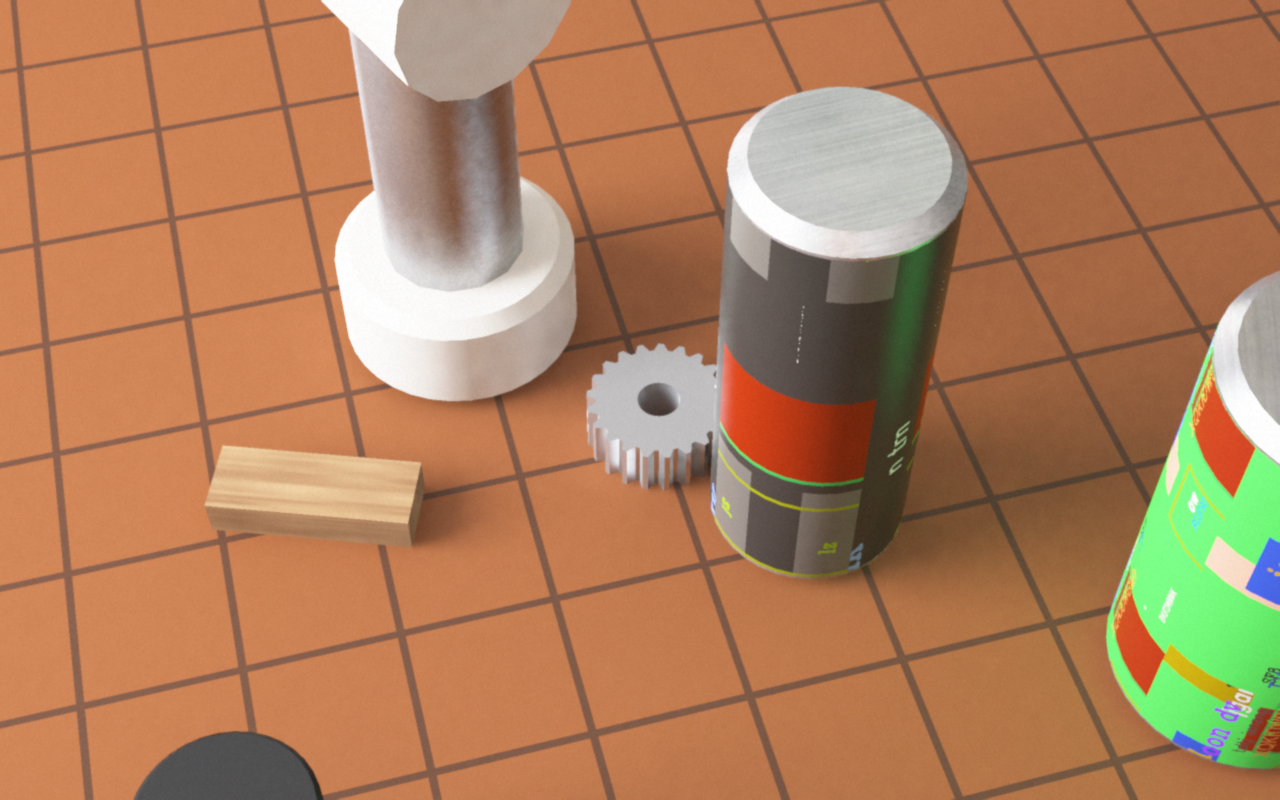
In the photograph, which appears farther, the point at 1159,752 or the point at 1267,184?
the point at 1267,184

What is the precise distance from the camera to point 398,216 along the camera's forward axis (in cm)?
49.8

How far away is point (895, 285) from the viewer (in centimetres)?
40.4

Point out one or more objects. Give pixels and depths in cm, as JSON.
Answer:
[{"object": "can", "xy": [829, 323], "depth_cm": 41.2}, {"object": "block", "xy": [316, 496], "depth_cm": 50.1}]

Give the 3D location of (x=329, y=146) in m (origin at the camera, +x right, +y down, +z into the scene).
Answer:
(-0.100, -0.082, 0.600)

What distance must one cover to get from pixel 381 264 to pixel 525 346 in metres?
0.046

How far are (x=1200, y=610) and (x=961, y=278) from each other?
0.549 ft

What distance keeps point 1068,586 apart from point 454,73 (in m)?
0.211

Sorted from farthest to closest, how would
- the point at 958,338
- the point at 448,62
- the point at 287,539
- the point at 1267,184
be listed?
1. the point at 1267,184
2. the point at 958,338
3. the point at 287,539
4. the point at 448,62

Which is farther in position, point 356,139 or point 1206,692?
point 356,139

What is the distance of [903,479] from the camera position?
478mm

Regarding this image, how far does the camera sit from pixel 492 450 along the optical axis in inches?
20.66

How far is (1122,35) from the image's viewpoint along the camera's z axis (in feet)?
2.079

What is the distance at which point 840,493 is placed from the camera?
1.519 feet

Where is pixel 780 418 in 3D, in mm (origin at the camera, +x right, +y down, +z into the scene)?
(34, 4, 443)

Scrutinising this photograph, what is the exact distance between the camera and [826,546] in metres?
0.482

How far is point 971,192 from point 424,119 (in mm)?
201

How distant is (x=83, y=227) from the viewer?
0.578m
